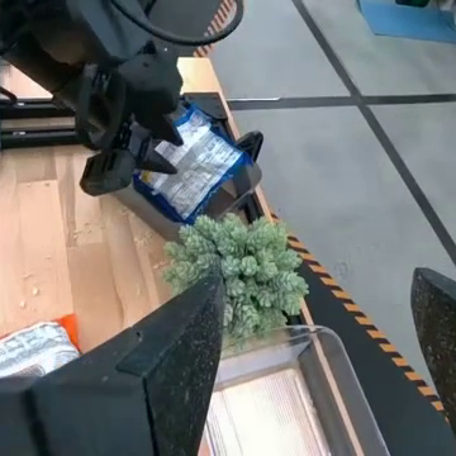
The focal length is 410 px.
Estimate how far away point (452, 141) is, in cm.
234.9
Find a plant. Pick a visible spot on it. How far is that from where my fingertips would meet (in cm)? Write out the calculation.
Where the fingertips would meet: pixel (312, 298), depth ≈ 10.9 cm
Plant: pixel (236, 265), depth ≈ 40.2 cm
Forward = object depth − fingertip depth = 40.2 − 10.9 = 29.3 cm
Right of the fingertips ≈ -4.6 cm
Down from the fingertips ≈ 1.7 cm
Distance = √(forward² + right² + down²) = √(29.3² + (-4.6)² + 1.7²) = 29.7 cm
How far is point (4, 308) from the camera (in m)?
0.45
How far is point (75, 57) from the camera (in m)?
0.33
